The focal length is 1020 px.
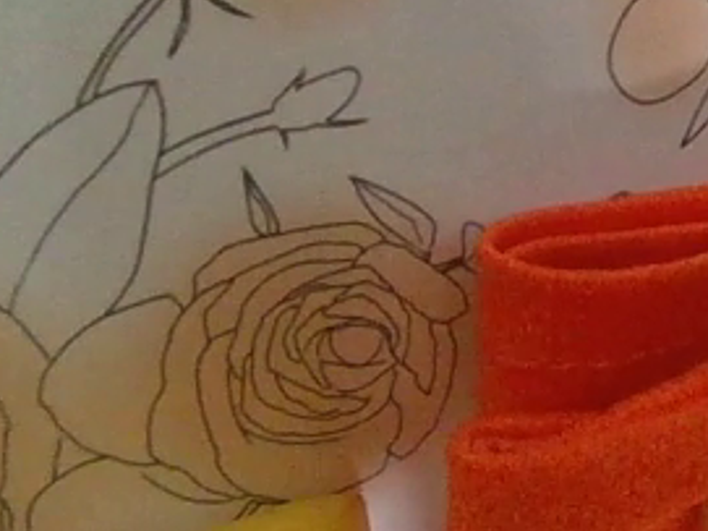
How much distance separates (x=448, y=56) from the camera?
84 millimetres

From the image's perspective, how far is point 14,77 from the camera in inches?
2.96

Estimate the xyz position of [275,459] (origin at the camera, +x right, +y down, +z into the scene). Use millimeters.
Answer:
(-6, 17, 92)

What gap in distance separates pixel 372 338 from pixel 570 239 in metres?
0.02

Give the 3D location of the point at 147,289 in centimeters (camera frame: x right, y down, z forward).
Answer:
(-1.6, 0.2, 8.3)

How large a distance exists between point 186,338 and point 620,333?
0.04 m

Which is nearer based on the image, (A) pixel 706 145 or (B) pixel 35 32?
(B) pixel 35 32

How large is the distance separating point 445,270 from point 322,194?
0.01 meters

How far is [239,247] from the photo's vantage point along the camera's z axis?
85 mm

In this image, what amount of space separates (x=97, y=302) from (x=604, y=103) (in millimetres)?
46

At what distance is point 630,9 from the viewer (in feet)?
0.29

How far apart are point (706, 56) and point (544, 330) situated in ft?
0.10

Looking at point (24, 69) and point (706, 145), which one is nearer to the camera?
point (24, 69)

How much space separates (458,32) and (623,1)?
1.6 centimetres

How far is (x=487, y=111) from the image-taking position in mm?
87

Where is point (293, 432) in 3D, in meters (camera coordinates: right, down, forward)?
(-0.005, 0.014, 0.092)

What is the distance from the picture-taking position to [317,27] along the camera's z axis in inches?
3.15

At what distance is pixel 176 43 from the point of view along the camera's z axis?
0.08 m

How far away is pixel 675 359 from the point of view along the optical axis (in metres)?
0.09

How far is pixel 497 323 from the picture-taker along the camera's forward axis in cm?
8.7
